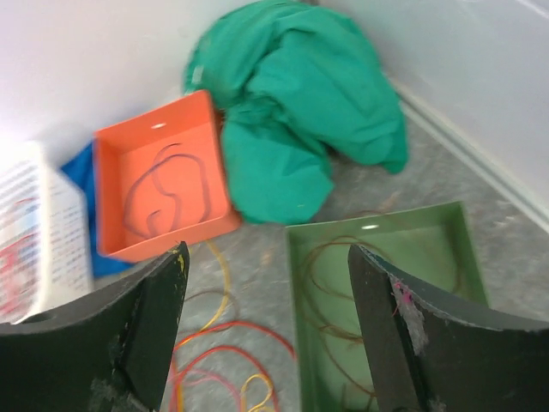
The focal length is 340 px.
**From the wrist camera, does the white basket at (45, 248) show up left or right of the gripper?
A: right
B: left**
B

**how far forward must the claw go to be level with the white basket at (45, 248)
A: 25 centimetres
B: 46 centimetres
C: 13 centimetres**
C

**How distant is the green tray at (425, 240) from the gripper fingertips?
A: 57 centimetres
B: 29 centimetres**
B

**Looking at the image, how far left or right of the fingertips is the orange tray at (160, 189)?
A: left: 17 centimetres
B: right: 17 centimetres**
A

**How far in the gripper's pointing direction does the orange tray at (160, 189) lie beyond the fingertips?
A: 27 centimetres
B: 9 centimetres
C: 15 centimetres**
A

